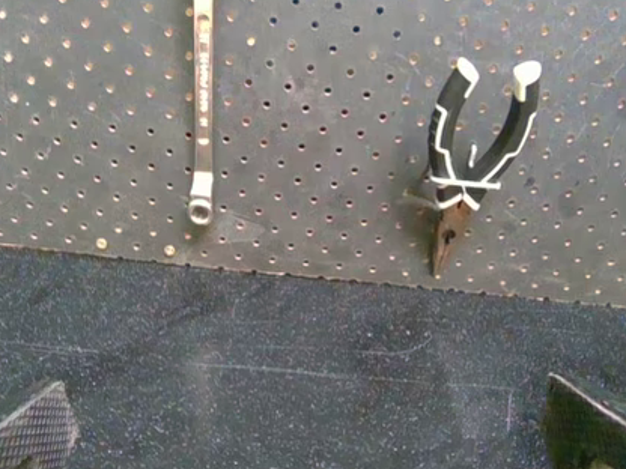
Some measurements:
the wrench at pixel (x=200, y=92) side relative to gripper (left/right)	left
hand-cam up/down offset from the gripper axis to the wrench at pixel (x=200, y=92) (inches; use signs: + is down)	-0.5
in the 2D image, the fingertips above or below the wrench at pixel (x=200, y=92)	below
